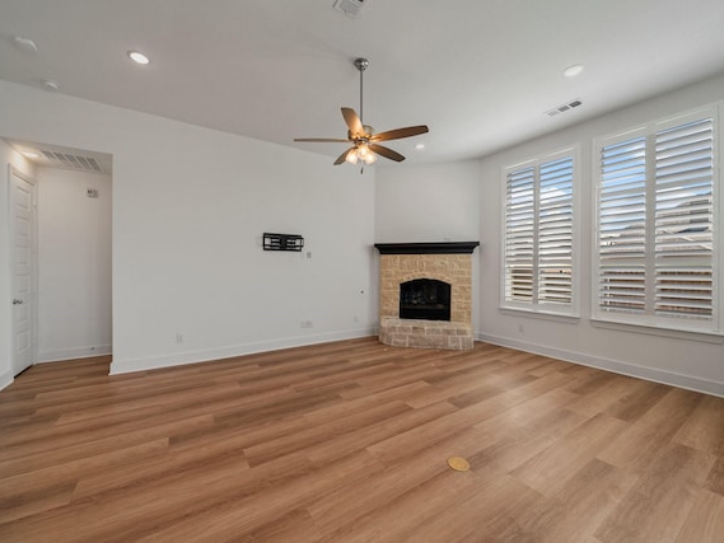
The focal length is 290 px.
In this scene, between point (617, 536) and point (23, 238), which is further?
point (23, 238)

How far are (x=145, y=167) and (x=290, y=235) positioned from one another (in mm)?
2042

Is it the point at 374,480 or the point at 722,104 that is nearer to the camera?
the point at 374,480

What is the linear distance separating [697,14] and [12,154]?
6.64m

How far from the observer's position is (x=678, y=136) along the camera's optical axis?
328cm

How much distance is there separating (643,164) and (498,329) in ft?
9.50

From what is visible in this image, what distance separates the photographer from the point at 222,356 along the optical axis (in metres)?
4.04

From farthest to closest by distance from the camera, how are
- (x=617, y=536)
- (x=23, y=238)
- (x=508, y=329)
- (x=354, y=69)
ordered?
(x=508, y=329) > (x=23, y=238) > (x=354, y=69) > (x=617, y=536)

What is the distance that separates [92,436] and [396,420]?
2394mm

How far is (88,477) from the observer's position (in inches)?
67.4

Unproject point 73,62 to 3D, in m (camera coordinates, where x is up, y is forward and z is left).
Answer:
(1.98, 2.62, 2.75)

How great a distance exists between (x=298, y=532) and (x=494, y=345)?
4379 mm

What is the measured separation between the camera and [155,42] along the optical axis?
2408mm

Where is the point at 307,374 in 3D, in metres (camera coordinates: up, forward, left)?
(-1.26, 3.48, 0.68)

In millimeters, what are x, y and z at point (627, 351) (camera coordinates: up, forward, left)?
(-986, 3640, -3248)

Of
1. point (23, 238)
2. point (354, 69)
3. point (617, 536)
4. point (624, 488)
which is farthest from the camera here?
point (23, 238)

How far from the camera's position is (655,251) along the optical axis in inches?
134

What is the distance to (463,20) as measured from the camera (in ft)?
7.52

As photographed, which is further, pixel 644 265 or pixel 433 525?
pixel 644 265

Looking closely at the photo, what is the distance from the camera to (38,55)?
99.1 inches

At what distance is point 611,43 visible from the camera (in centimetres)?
256

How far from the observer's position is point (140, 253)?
3.53 meters

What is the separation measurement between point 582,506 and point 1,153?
5.86 m
